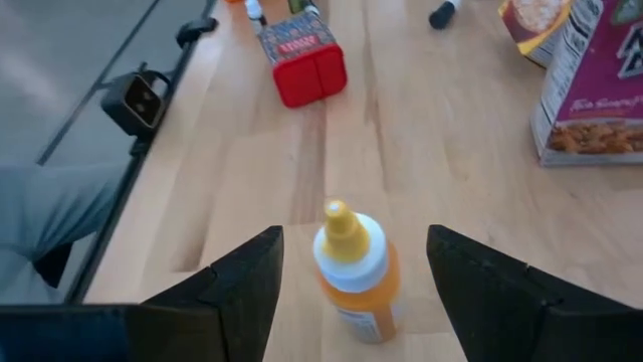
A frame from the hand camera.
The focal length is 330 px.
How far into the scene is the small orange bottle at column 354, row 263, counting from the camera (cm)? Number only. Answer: 11.3
